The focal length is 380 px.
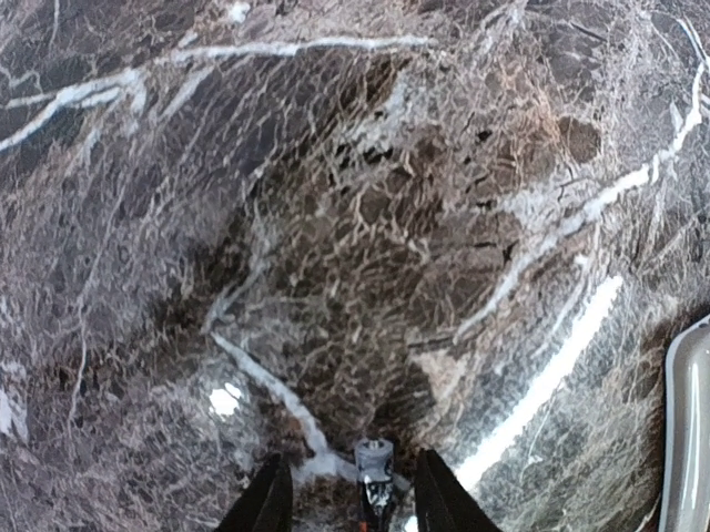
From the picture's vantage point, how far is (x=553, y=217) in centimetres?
10.0

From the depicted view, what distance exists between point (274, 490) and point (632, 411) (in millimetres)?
118

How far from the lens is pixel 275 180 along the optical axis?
0.322 ft

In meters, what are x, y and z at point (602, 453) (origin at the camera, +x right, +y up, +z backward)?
(0.088, -0.063, -0.098)

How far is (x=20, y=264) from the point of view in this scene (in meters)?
0.10

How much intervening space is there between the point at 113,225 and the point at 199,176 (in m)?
0.03

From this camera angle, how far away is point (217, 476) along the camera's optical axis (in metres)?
0.10

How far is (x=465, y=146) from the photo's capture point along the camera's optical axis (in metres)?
0.10

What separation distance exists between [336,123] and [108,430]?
0.11m

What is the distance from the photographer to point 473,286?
9.9 centimetres

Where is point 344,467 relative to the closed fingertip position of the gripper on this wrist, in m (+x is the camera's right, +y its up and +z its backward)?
(-0.003, -0.001, -0.004)

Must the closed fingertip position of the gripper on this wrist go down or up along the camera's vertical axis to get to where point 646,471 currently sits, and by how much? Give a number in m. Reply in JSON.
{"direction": "down", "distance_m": 0.024}

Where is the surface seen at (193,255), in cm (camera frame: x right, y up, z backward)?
(-4.1, 0.3, -9.7)

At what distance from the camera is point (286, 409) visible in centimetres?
9.6

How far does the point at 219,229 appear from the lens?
0.319 feet

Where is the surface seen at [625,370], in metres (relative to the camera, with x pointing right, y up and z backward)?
(0.092, -0.034, -0.099)

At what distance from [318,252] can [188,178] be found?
0.04 metres

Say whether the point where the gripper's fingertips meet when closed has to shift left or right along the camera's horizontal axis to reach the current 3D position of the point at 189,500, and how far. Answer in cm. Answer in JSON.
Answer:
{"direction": "left", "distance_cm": 5.0}

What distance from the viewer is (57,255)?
9.6 centimetres

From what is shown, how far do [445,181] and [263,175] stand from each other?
49mm

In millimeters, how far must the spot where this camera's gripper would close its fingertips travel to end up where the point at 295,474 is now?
17

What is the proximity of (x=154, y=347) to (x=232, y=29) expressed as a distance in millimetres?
98
